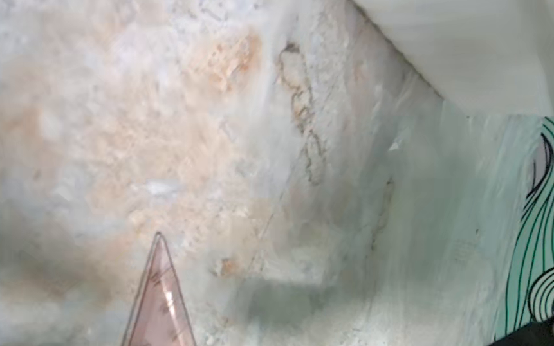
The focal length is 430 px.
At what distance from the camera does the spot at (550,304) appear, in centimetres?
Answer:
Depth: 73.8 centimetres.
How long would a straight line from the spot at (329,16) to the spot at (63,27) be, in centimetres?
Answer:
Roughly 11.5 centimetres.
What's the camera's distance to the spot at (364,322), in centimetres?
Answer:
Roughly 25.7 centimetres from the viewpoint.
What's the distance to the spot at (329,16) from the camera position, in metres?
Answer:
I'd say 0.179 metres.
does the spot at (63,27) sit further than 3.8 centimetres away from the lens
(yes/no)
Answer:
yes
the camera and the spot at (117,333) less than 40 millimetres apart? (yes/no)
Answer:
no
